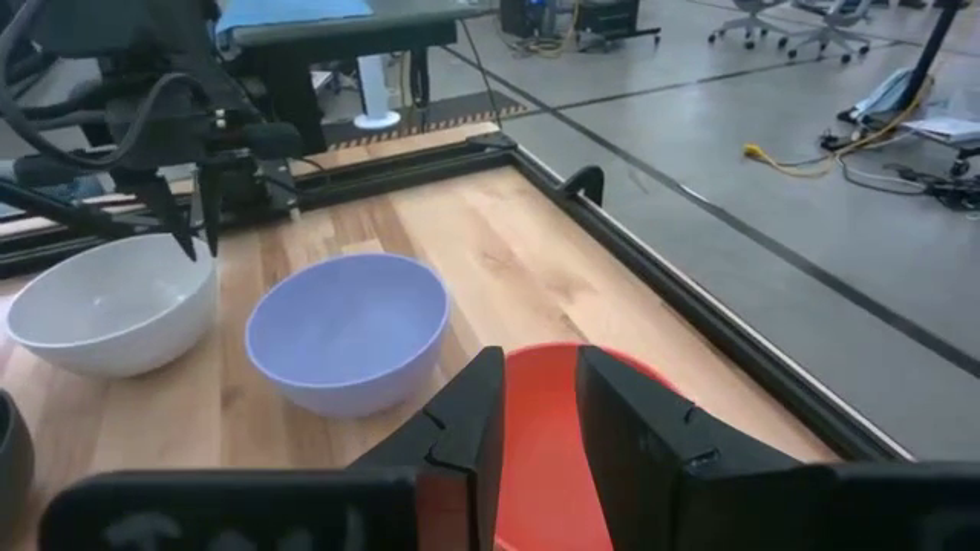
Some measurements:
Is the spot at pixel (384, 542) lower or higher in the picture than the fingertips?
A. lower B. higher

A

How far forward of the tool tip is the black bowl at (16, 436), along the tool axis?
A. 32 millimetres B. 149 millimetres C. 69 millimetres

B

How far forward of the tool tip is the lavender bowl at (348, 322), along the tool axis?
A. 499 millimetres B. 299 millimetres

B

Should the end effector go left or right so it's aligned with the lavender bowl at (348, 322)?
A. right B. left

B

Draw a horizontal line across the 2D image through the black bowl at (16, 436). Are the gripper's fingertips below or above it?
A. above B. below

A

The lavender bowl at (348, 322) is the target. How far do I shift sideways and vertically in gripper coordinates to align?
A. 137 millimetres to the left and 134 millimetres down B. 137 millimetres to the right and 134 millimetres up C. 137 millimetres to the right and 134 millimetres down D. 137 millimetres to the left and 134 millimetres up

A

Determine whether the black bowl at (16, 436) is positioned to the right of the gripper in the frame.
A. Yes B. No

B

